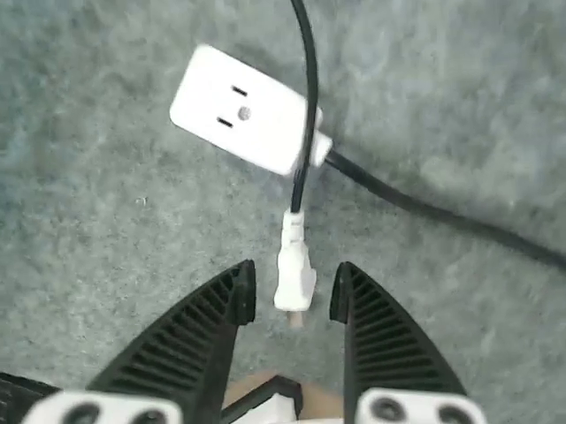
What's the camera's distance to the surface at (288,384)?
18.6 cm
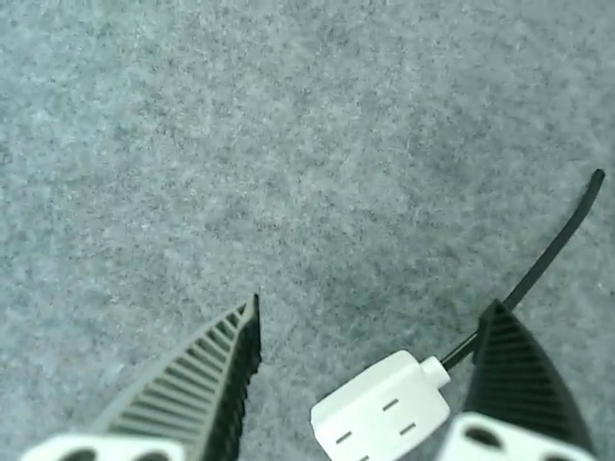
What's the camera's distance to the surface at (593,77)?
22.6 cm
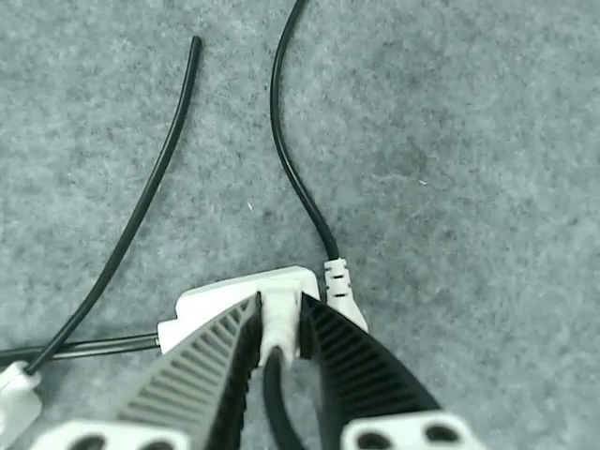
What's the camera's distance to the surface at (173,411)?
8.0 cm
